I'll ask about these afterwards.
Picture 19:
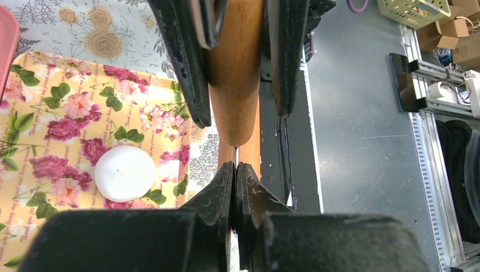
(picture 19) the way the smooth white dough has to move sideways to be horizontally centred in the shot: right.
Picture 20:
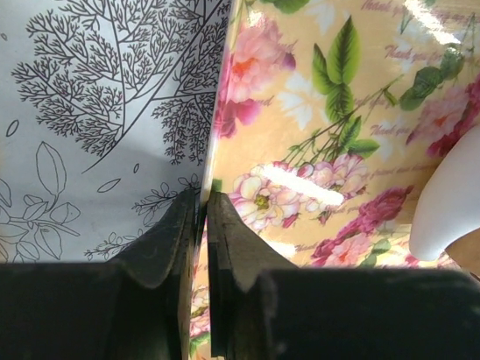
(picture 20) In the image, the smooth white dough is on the right.
